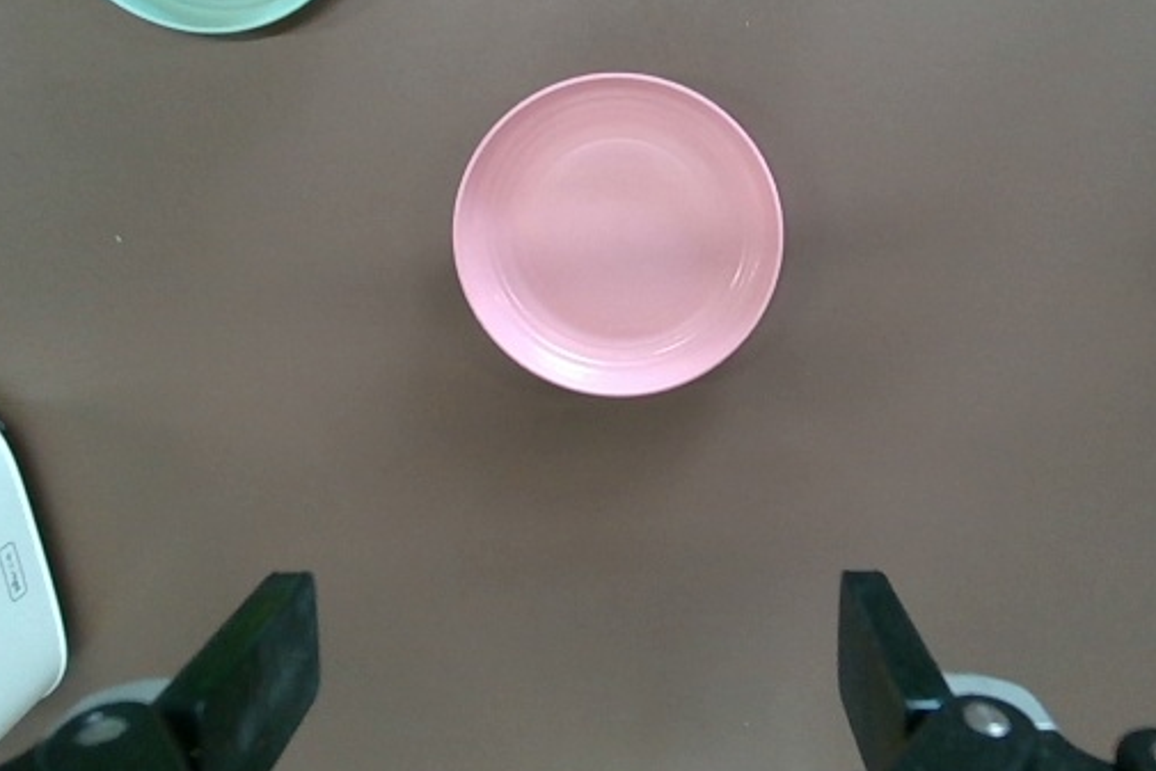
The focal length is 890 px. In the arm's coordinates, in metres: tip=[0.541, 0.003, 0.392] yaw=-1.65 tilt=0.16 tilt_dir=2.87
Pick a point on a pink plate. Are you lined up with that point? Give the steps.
Pink plate: at (616, 234)
Where the gripper would land: (639, 201)
Gap right in the image ≈ -0.014 m
Gap up in the image ≈ -0.020 m
Image right, in the arm's axes = (cos(yaw), sin(yaw)) = (cos(-1.65), sin(-1.65)) = (-0.079, -0.997)
Image up, in the arm's axes = (-sin(yaw), cos(yaw)) = (0.997, -0.079)
Move = gap right × image right + gap up × image up = -0.014 × (-0.079, -0.997) + (-0.020) × (0.997, -0.079) = (-0.019, 0.016) m
Target = tip + move = (0.541, 0.003) + (-0.019, 0.016) = (0.522, 0.019) m
Distance to move = √((-0.019)² + 0.016²) = 0.025 m
Lined up (within 0.02 m)? 0.025 ≥ 0.02, so no
